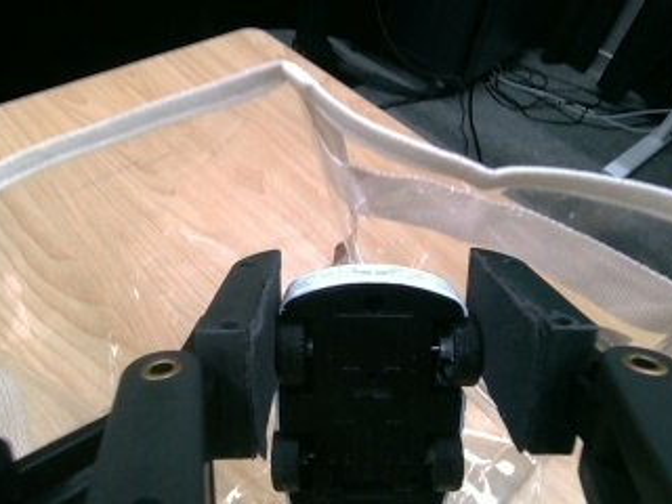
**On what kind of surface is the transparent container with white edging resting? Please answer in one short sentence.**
The transparent container is resting on a wooden tabletop.

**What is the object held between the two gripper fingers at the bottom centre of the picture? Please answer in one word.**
Car

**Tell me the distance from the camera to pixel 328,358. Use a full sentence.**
The camera sees pixel 328,358 at a depth of 9.3 cm.

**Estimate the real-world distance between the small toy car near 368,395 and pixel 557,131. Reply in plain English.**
Straight-line distance, the small toy car near 368,395 to pixel 557,131: 177.4 cm.

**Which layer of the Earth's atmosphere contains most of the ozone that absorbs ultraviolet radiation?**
The stratosphere

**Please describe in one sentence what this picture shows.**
A black robotic gripper holds a toy car with its underside facing the camera, above a transparent bag with white trim on a wooden surface.

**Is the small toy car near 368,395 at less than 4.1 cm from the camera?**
nope

